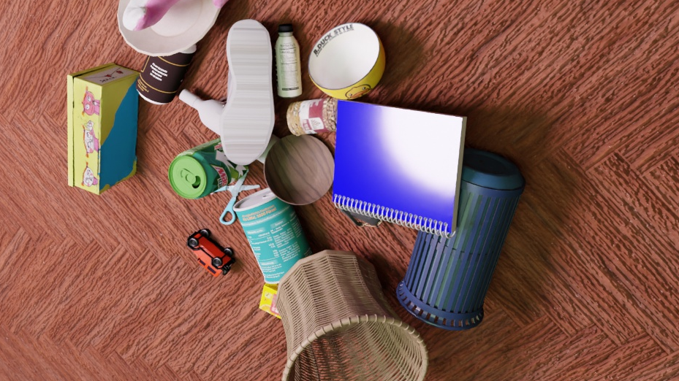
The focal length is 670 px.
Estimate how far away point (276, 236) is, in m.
1.127
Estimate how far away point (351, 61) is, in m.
0.985
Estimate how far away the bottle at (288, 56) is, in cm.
108.5
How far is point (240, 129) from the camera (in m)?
1.141
